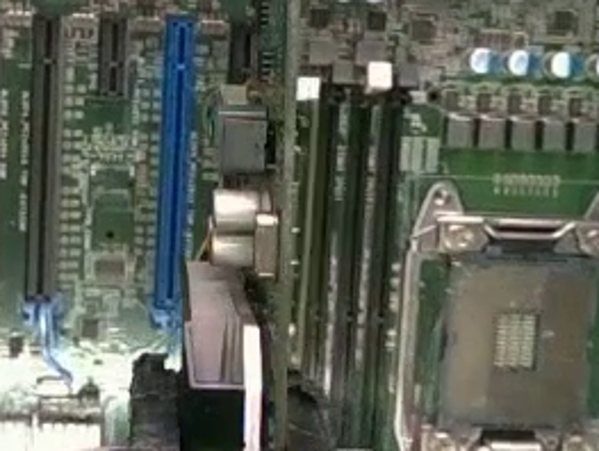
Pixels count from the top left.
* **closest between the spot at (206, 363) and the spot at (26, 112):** spot at (206, 363)
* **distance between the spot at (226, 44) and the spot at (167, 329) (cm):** 9.4
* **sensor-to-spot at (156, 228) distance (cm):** 28.8
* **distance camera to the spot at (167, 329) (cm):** 29.4
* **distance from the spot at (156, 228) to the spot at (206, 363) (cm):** 15.9
